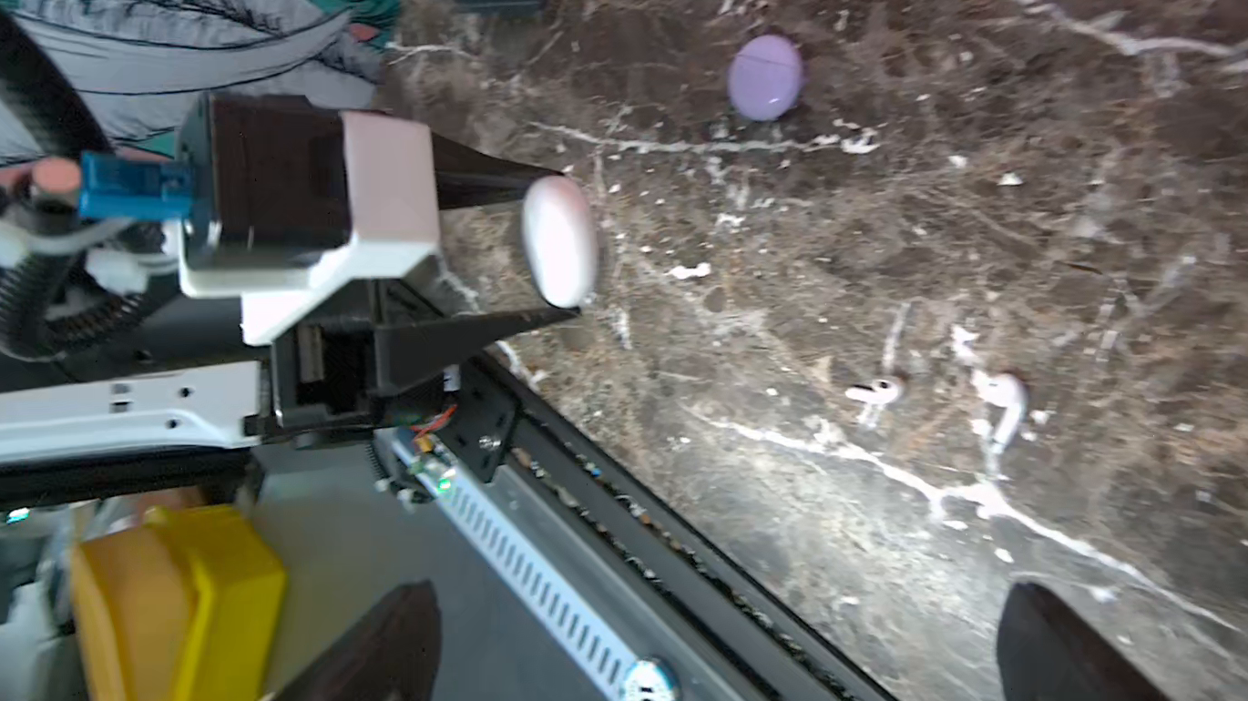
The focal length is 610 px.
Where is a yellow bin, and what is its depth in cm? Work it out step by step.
Position in the image: (177, 586)
Edges: (84, 665), (275, 628)
Size in the image = √((275 - 84)² + (665 - 628)²) = 195 px
True size ≈ 20.6 cm
Distance from the camera = focal length · true size / size in the image = 610 · 20.6 / 195 = 64.4 cm
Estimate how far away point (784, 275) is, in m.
0.383
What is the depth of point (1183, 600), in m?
0.265
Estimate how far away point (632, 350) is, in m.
0.441
